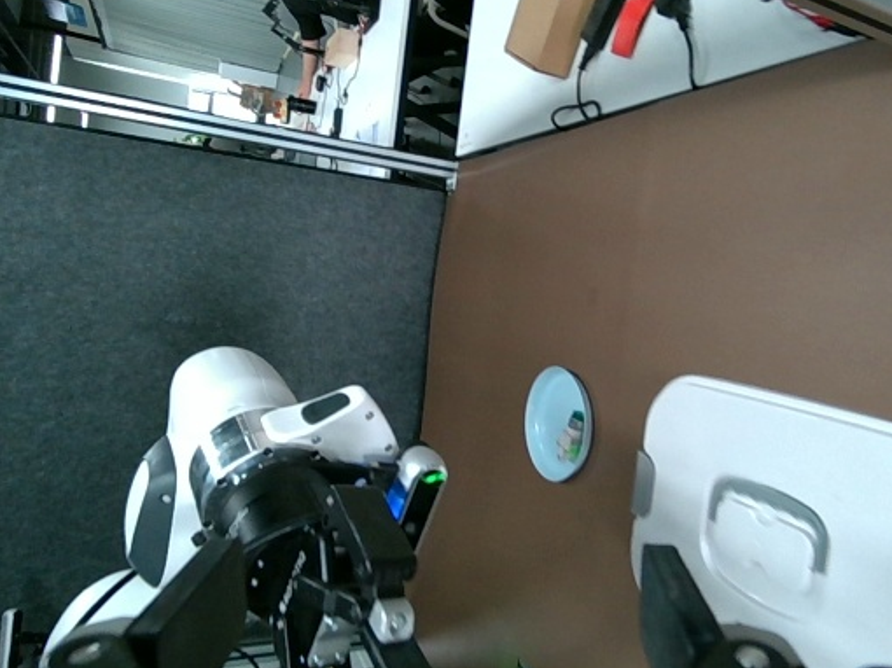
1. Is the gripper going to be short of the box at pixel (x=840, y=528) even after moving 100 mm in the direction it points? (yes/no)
Yes.
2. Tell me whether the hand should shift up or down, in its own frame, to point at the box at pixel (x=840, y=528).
Down.
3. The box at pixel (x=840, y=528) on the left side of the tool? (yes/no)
No.
